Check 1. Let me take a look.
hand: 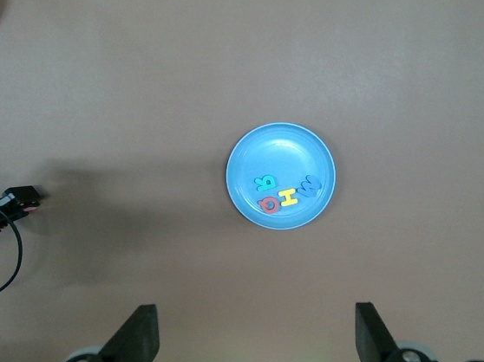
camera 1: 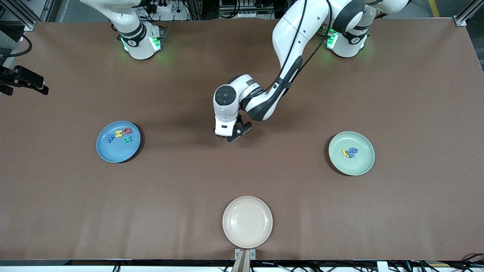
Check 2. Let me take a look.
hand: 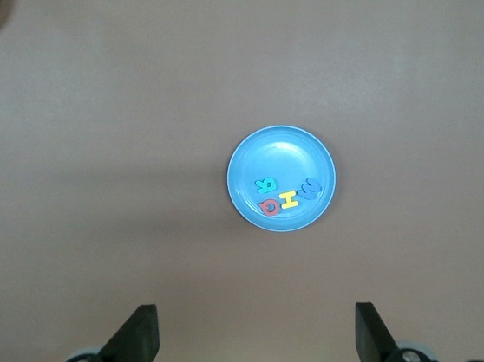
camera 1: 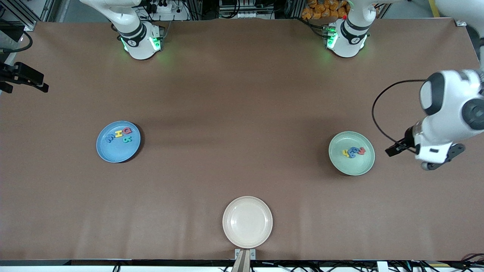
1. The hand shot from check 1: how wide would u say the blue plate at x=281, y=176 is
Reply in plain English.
Best guess: 7.9 inches.
